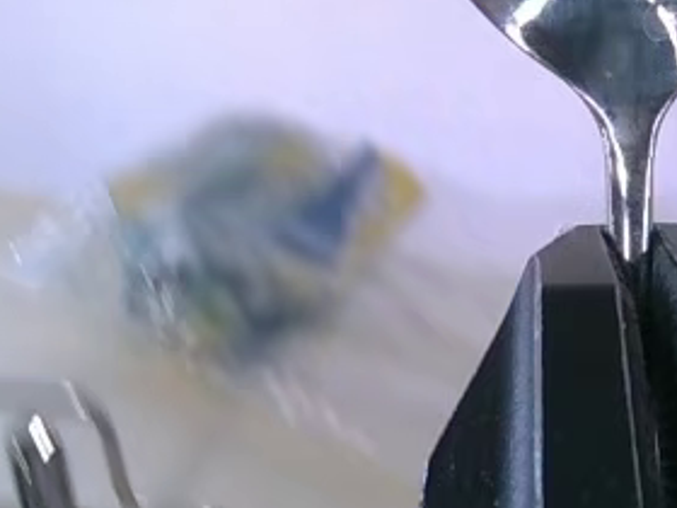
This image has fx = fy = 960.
Comparing the spot at pixel column 670, row 44 and the spot at pixel column 596, row 308, the smaller distance from the camera belongs to the spot at pixel column 596, row 308.
From the viewpoint of this photo, the spot at pixel column 242, row 330 is 56.6 cm away.
As far as I can tell, the spot at pixel column 608, row 477 is 6.0 cm from the camera.
The spot at pixel column 622, row 114 lies at roughly 10.4 cm from the camera.
The spot at pixel column 165, row 233 sits deeper in the scene than the spot at pixel column 504, row 327, by 51.0 cm.
The Euclidean distance from the spot at pixel column 622, row 114 to the spot at pixel column 596, row 308 measures 3.7 cm.
